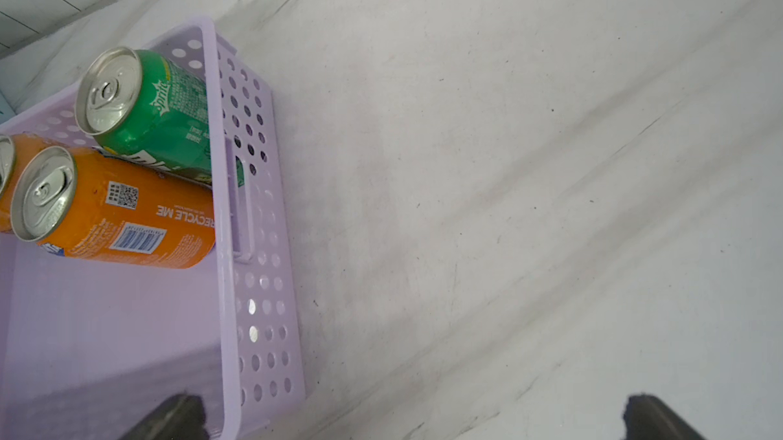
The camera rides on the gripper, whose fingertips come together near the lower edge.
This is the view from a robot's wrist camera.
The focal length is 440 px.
Determine whether the green can at pixel (142, 110) is within 57 centimetres of the end-effector fingertips.
[a] Yes [b] No
Answer: [a] Yes
How far away does the orange can at pixel (95, 207) sit from the point where this was shot?
[a] 25.8 centimetres [b] 15.1 centimetres
Answer: [a] 25.8 centimetres
Say how far the tool tip is from the lilac basket at pixel (74, 341).
[a] 41.3 centimetres [b] 58.4 centimetres
Answer: [a] 41.3 centimetres
